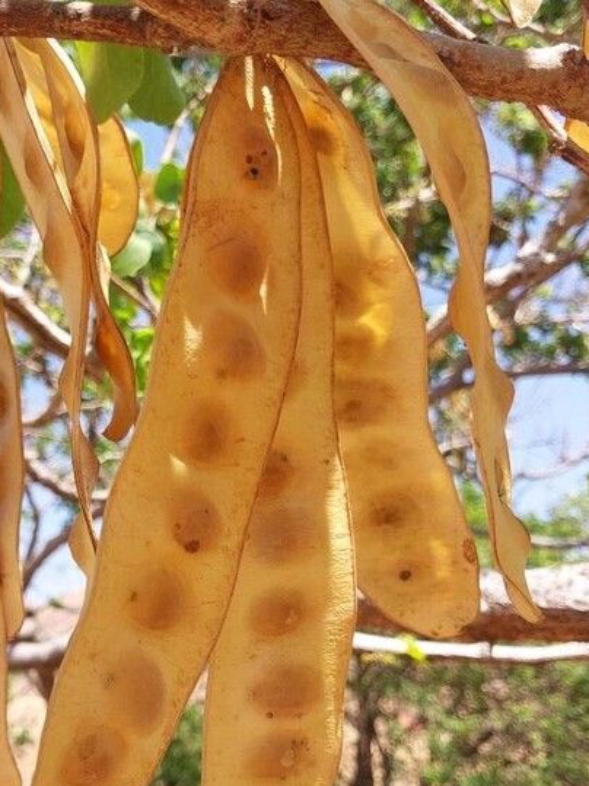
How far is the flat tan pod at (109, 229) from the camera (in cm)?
26.0
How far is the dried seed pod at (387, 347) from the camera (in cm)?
26.5
